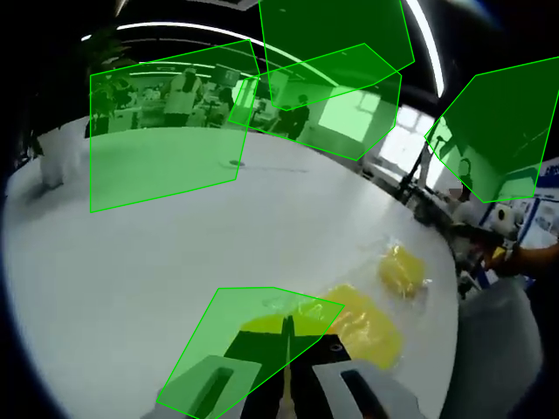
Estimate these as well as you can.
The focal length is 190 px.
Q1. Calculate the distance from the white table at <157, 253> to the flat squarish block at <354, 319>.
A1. 189mm.

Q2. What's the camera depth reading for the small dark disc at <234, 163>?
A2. 425mm.

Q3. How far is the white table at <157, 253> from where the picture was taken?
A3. 152mm.

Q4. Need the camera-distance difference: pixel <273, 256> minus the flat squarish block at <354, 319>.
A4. 92mm.

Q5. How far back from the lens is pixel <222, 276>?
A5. 164mm.

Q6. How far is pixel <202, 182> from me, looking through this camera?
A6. 298mm.

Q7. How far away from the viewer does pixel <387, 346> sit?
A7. 105mm.

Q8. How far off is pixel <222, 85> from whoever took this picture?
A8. 2204mm.

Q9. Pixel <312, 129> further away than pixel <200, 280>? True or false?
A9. True.

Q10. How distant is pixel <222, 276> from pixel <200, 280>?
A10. 22mm.

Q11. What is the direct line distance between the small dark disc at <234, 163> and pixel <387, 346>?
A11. 456mm.

